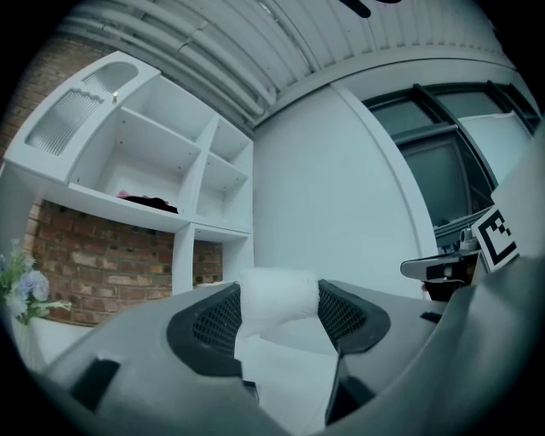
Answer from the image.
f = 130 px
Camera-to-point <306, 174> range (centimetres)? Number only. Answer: 87
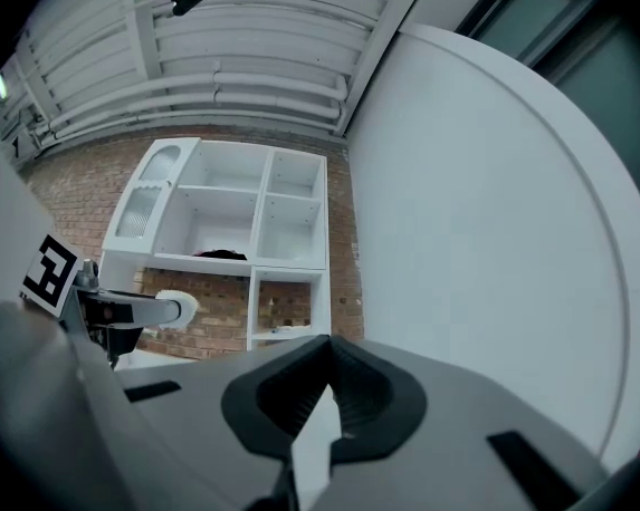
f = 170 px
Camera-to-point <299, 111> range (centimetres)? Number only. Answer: 104
